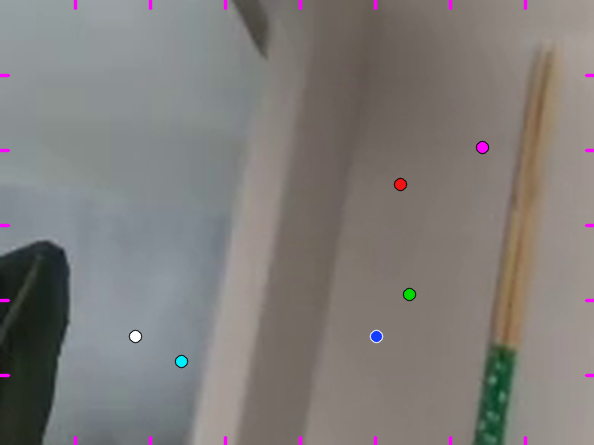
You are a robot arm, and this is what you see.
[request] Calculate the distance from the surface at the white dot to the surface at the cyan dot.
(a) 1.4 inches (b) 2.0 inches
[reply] b
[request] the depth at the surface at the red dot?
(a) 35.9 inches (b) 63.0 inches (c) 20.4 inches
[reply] c
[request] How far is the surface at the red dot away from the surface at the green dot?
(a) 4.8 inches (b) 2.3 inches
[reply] b
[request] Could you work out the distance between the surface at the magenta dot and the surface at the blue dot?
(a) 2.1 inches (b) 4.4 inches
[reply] b
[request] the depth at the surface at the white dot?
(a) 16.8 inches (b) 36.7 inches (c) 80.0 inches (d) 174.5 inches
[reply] b
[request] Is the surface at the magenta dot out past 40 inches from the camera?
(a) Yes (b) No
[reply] b
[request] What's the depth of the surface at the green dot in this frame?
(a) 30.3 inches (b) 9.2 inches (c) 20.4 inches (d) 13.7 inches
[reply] c
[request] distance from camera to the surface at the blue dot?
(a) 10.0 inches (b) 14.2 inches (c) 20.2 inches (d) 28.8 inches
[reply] c
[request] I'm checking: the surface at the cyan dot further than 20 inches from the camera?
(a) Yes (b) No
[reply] a
